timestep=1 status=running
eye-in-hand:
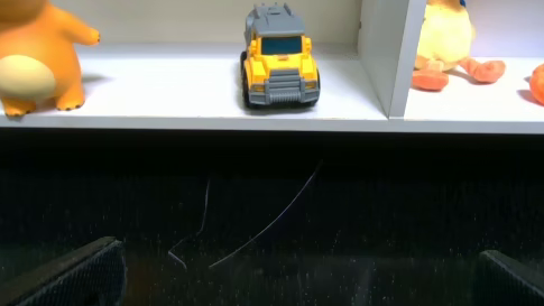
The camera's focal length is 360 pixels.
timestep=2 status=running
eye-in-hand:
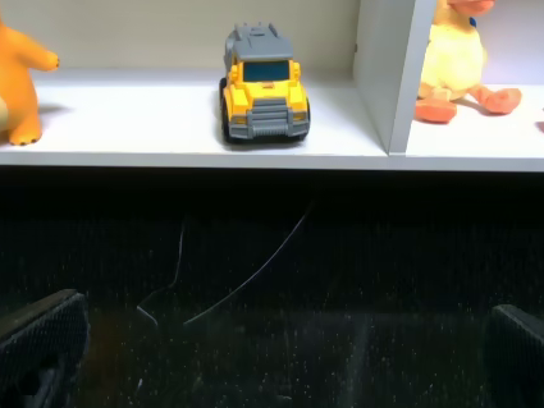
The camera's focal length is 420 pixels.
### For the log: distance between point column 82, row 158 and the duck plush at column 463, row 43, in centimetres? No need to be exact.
Point column 82, row 158 and the duck plush at column 463, row 43 are 31 centimeters apart.

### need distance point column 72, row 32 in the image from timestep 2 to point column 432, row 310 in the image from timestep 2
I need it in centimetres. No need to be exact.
Straight-line distance, point column 72, row 32 in the image from timestep 2 to point column 432, row 310 in the image from timestep 2: 44 centimeters.

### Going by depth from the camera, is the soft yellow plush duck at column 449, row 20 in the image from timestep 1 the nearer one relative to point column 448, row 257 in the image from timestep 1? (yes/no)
No

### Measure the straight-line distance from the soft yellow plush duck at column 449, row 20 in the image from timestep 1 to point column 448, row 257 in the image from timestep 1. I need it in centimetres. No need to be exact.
The actual distance between the soft yellow plush duck at column 449, row 20 in the image from timestep 1 and point column 448, row 257 in the image from timestep 1 is close to 22 centimeters.

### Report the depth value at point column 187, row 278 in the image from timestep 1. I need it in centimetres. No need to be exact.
The distance from the camera to point column 187, row 278 in the image from timestep 1 is 28 centimeters.

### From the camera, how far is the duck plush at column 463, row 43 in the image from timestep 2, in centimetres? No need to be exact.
Seen from the camera, the duck plush at column 463, row 43 in the image from timestep 2 lies at a depth of 34 centimeters.

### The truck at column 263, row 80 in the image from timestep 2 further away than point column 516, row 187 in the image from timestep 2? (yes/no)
No

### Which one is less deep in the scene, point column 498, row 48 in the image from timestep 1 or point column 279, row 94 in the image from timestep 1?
Comparing how far point column 498, row 48 in the image from timestep 1 and point column 279, row 94 in the image from timestep 1 are from the camera, the nearer is point column 279, row 94 in the image from timestep 1.

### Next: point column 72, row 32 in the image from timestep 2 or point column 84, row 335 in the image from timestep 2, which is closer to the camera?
Of the two, point column 72, row 32 in the image from timestep 2 and point column 84, row 335 in the image from timestep 2, the one nearest the camera is point column 84, row 335 in the image from timestep 2.

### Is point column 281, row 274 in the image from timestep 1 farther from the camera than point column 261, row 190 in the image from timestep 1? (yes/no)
No

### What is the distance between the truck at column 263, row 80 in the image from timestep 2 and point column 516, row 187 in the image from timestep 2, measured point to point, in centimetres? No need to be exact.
Point column 516, row 187 in the image from timestep 2 lies at a distance from the truck at column 263, row 80 in the image from timestep 2 of about 30 centimeters.

